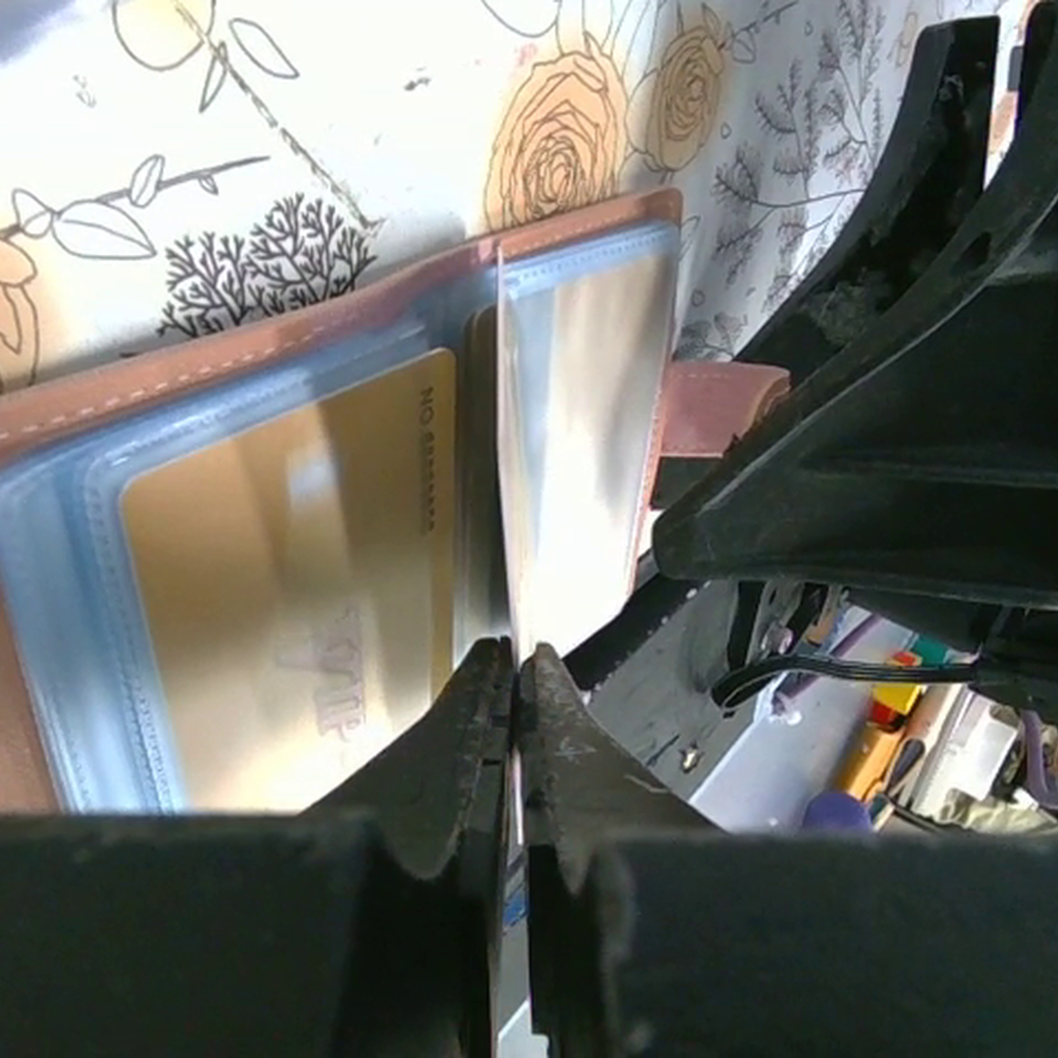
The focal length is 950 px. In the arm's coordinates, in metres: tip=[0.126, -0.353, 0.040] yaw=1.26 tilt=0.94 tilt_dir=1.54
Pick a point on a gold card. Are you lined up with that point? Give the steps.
Gold card: pixel (289, 530)
Going straight down, the gripper lands at: (410, 604)
Error right in the image ≈ -0.022 m
Error up in the image ≈ 0.029 m
Image right, in the arm's axes = (cos(yaw), sin(yaw)) = (cos(1.26), sin(1.26)) = (0.306, 0.952)
Image up, in the arm's axes = (-sin(yaw), cos(yaw)) = (-0.952, 0.306)
Move = error right × image right + error up × image up = -0.022 × (0.306, 0.952) + 0.029 × (-0.952, 0.306) = (-0.034, -0.012) m
Target = tip + move = (0.126, -0.353) + (-0.034, -0.012) = (0.092, -0.365) m
Length of the move = √((-0.034)² + (-0.012)²) = 0.036 m
Lined up (within 0.02 m)? 0.036 ≥ 0.02, so no
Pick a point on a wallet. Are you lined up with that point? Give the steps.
Wallet: pixel (3, 516)
Going straight down, the gripper lands at: (410, 604)
Error right in the image ≈ -0.055 m
Error up in the image ≈ 0.050 m
Image right, in the arm's axes = (cos(yaw), sin(yaw)) = (cos(1.26), sin(1.26)) = (0.306, 0.952)
Image up, in the arm's axes = (-sin(yaw), cos(yaw)) = (-0.952, 0.306)
Move = error right × image right + error up × image up = -0.055 × (0.306, 0.952) + 0.050 × (-0.952, 0.306) = (-0.064, -0.037) m
Target = tip + move = (0.126, -0.353) + (-0.064, -0.037) = (0.062, -0.390) m
Length of the move = √((-0.064)² + (-0.037)²) = 0.074 m
Lined up (within 0.02 m)? 0.074 ≥ 0.02, so no
